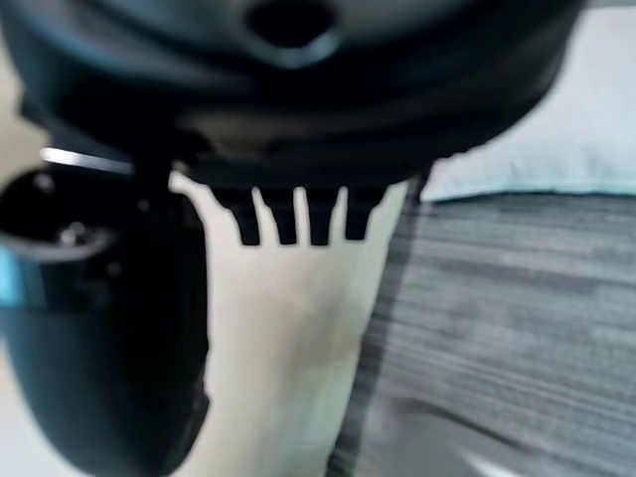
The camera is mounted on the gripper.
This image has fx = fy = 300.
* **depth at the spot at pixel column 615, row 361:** 44.1 cm.
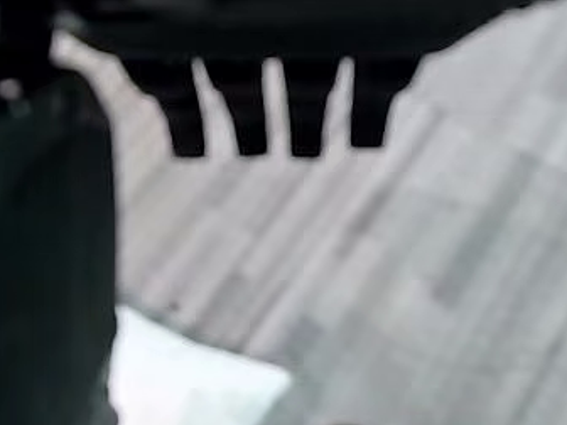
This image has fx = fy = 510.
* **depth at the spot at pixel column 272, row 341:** 56.5 cm.
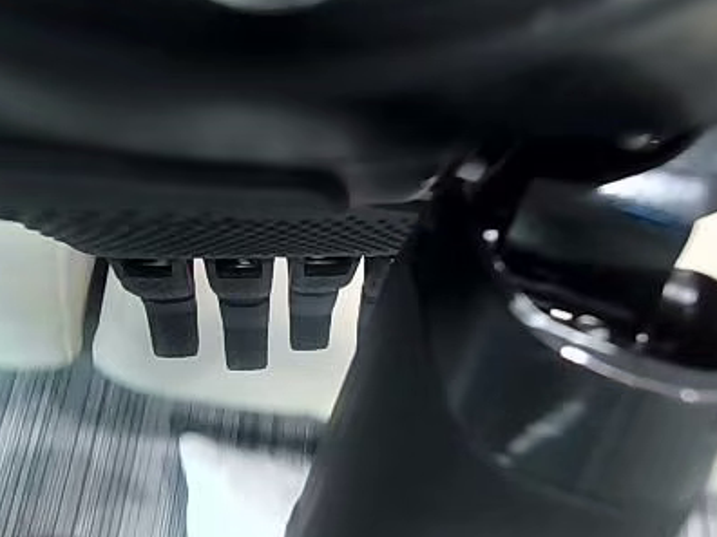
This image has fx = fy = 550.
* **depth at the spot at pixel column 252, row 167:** 6.5 cm.
